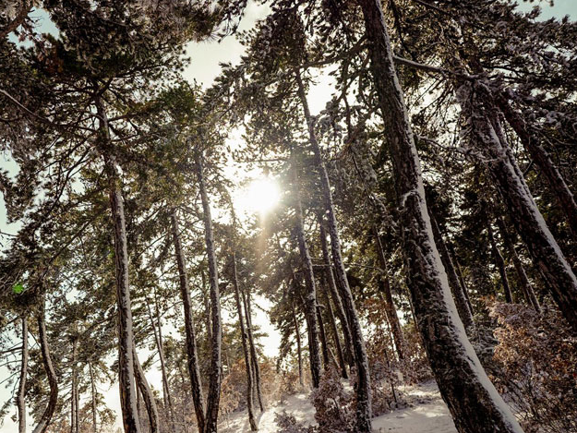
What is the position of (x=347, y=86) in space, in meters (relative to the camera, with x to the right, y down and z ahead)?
(0.87, -2.33, 7.60)

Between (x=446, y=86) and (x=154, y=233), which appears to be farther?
(x=154, y=233)

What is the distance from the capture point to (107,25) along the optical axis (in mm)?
6020

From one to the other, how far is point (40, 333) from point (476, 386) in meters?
14.3

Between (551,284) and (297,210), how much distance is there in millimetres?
9394

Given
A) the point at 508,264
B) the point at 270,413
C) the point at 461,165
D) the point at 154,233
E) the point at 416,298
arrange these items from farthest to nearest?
the point at 508,264, the point at 270,413, the point at 154,233, the point at 461,165, the point at 416,298

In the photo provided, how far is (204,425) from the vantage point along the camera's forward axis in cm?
1122

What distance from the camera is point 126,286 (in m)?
9.34

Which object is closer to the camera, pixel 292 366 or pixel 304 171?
pixel 304 171

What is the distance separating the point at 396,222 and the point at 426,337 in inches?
61.5

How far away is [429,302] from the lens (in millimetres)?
4970

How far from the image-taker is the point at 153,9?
5635 mm

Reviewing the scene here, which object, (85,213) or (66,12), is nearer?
(66,12)

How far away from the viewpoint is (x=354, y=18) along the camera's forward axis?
8.73m

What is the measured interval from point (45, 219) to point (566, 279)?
11080 mm

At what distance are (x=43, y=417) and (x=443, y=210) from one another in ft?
61.1

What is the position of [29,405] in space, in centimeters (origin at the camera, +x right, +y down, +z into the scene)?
(-1381, 1018, 1725)

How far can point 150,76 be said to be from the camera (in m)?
9.55

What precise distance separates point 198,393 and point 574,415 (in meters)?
8.54

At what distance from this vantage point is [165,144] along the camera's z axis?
25.2 ft

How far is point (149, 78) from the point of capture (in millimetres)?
9591

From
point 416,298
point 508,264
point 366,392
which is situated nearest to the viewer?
point 416,298

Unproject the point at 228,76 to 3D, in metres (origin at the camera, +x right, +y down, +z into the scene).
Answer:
(-1.11, -2.35, 6.50)
